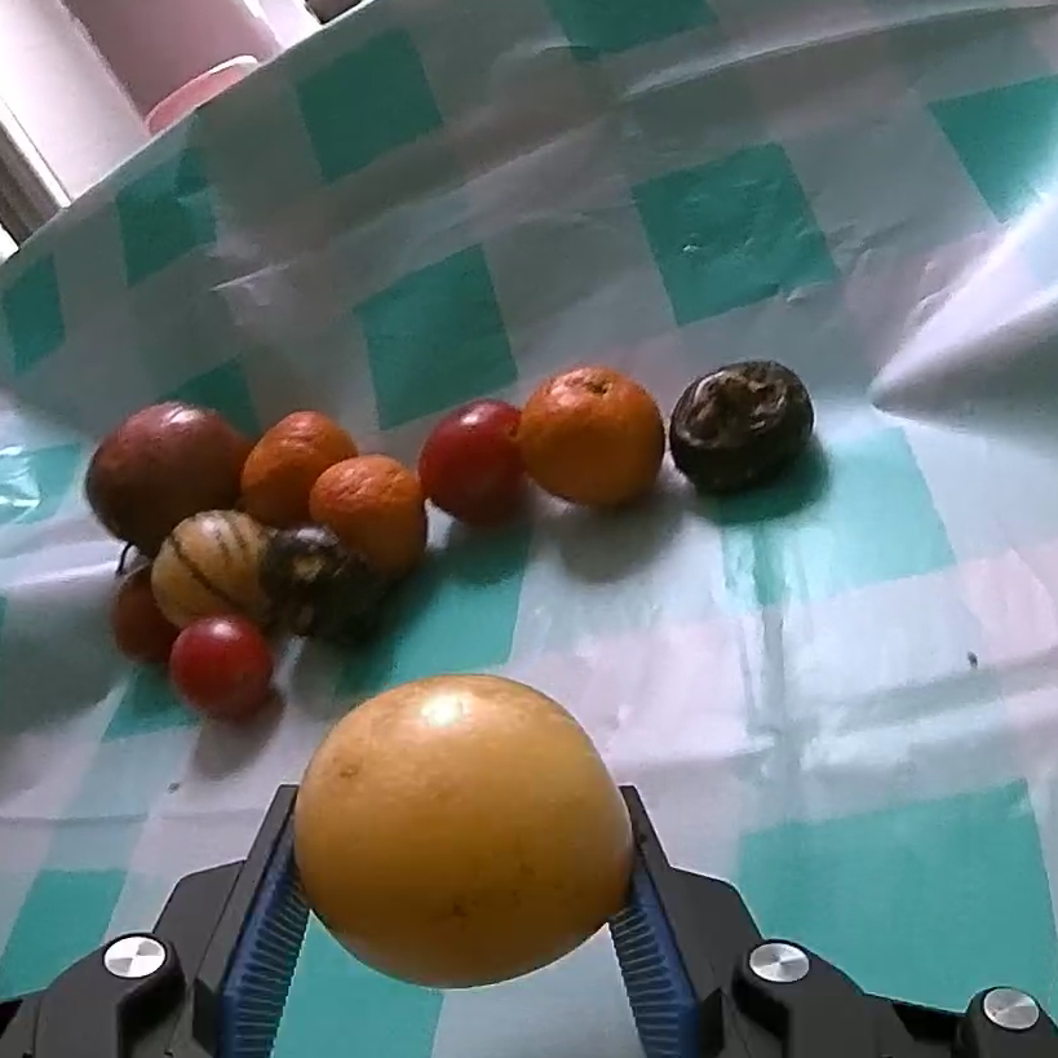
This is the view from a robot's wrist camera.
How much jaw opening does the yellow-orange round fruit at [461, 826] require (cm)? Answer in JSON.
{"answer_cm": 4.2}
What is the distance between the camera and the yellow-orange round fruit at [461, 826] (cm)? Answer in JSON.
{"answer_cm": 9.1}
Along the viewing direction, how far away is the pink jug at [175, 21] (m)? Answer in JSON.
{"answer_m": 0.432}
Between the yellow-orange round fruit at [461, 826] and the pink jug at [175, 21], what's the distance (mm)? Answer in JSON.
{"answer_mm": 601}
